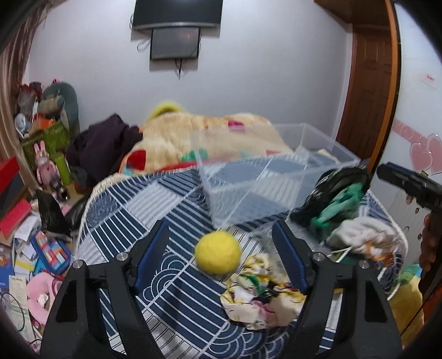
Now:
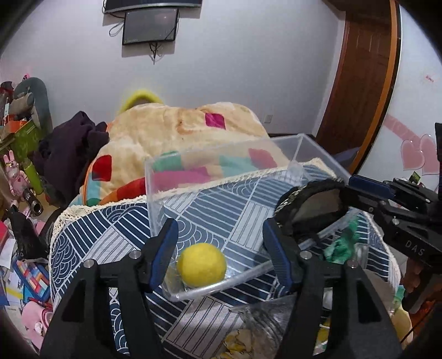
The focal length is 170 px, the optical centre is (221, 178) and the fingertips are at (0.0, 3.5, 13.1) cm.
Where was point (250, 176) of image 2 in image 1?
[265, 157]
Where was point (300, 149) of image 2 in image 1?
[304, 136]
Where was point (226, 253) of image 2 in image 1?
[247, 198]
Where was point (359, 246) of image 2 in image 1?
[361, 205]
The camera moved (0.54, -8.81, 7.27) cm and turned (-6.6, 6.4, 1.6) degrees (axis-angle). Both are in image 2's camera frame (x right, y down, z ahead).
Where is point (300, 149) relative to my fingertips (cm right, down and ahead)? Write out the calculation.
In image 1: (304, 136)
Lens distortion: too large to triangulate
Estimated depth ≈ 27.3 cm
Right of the camera ≈ 13.8 cm
Down from the camera ≈ -5.1 cm
Offset = (right, down, depth) − fingertips = (13.8, -5.1, 27.3) − (0.0, 3.5, 13.1) = (13.8, -8.6, 14.2) cm
Between the fingers? no
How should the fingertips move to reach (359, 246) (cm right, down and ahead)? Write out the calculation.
In image 1: (361, 205)
Lens distortion: too large to triangulate
Estimated depth ≈ 18.3 cm
Right of the camera ≈ 21.6 cm
Down from the camera ≈ 10.6 cm
Offset = (right, down, depth) − fingertips = (21.6, 10.6, 18.3) − (0.0, 3.5, 13.1) = (21.6, 7.1, 5.2) cm
Between the fingers? no
